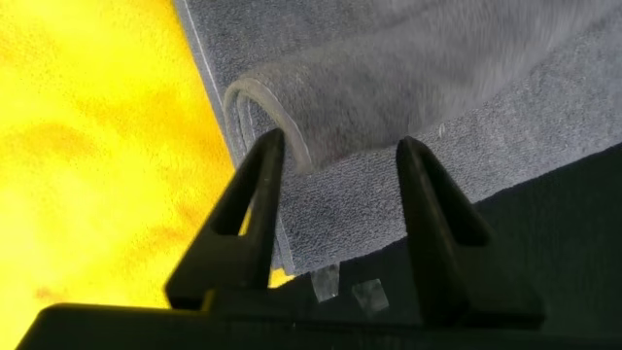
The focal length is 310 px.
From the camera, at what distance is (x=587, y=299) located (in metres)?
0.25

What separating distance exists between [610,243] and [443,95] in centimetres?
21.2

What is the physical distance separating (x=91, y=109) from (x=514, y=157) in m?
0.25

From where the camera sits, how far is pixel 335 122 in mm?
147

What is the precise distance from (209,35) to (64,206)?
4.43 inches

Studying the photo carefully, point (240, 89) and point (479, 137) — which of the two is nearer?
point (240, 89)

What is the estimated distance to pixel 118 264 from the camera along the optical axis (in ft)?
0.54

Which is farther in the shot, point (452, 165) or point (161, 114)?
point (452, 165)

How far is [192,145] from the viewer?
0.17m

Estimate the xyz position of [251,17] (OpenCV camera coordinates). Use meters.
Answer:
(-0.028, -0.082, 0.164)

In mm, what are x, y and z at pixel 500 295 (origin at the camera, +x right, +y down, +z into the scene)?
(45, 28, 71)

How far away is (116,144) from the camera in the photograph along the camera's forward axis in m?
0.16

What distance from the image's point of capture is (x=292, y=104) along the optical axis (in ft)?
0.45

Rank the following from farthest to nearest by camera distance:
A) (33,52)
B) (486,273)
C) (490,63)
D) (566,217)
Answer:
(566,217), (490,63), (33,52), (486,273)

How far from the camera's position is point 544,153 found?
0.21 meters

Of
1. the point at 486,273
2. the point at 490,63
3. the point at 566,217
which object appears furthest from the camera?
the point at 566,217

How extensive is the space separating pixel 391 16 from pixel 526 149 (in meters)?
0.13

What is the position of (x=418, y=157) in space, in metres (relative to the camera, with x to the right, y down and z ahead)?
(0.039, -0.005, 0.109)

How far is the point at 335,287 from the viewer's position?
0.20 m

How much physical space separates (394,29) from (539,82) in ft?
0.36

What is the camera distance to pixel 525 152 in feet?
0.68

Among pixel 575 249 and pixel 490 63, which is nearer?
pixel 490 63

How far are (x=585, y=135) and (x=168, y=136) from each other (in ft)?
0.90
